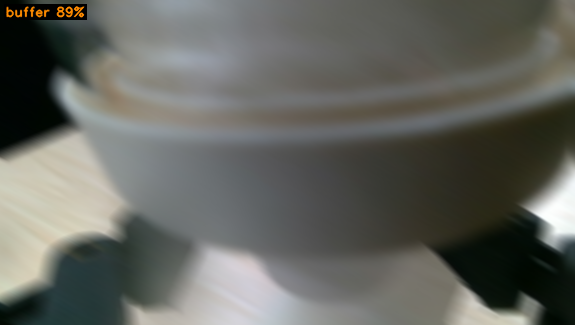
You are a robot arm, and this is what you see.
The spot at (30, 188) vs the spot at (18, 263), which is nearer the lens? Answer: The spot at (18, 263) is closer.
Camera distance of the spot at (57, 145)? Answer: 471 millimeters or so.
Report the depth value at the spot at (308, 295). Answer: Looks like 199 millimeters.
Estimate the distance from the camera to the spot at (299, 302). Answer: 196 millimeters from the camera.
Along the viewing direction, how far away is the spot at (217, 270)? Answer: The camera is 236 millimeters from the spot at (217, 270).
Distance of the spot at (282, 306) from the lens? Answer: Estimated at 196 millimeters.
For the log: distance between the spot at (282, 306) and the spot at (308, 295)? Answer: Estimated: 19 millimeters.
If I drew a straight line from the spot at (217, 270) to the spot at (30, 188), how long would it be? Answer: That's roughly 303 millimeters.
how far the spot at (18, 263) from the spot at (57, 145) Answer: Close to 265 millimeters.
